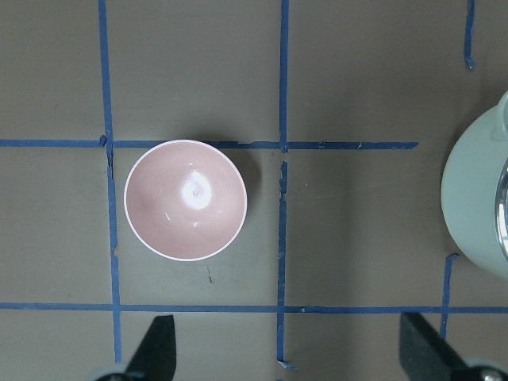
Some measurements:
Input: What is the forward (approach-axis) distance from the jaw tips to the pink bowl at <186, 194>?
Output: The pink bowl at <186, 194> is 35.3 cm ahead.
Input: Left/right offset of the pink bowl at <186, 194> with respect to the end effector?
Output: Estimate: 11.0 cm to the left.
